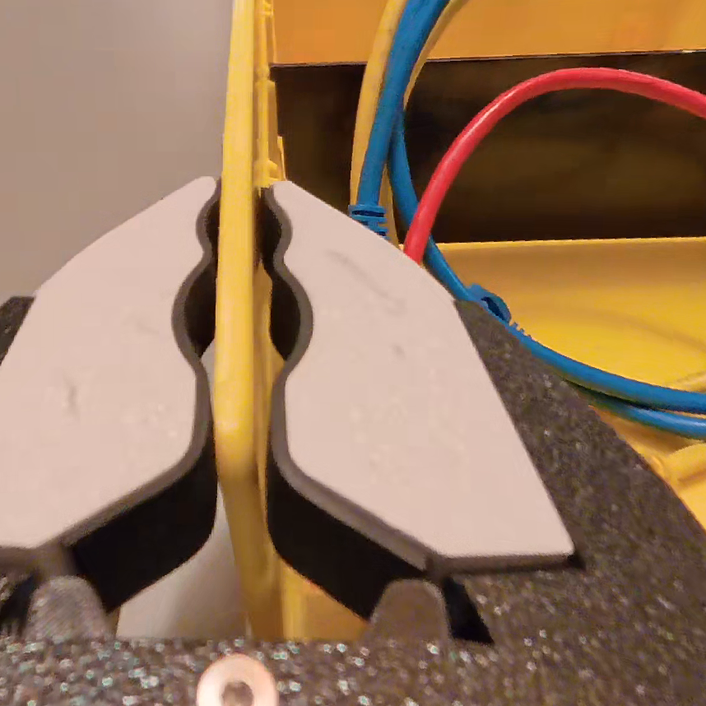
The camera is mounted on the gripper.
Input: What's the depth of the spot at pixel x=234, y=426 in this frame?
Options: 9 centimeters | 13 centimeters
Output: 9 centimeters
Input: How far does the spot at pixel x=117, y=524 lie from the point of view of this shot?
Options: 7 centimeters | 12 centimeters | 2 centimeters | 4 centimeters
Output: 7 centimeters
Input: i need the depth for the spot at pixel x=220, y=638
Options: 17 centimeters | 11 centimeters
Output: 17 centimeters
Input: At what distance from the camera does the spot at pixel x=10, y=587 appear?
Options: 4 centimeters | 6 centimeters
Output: 6 centimeters
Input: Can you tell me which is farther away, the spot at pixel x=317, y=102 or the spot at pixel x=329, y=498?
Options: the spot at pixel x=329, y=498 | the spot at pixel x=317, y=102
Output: the spot at pixel x=317, y=102
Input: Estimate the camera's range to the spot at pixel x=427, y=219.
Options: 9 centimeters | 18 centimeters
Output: 18 centimeters
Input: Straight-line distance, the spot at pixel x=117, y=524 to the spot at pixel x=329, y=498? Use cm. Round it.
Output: 2 centimeters
